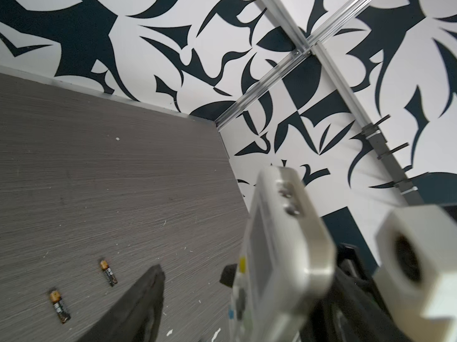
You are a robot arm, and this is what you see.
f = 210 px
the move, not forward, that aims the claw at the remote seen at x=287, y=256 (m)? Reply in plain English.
Go 0.015 m right and 0.035 m up.
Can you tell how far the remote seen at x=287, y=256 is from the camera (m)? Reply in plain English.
Roughly 0.063 m.
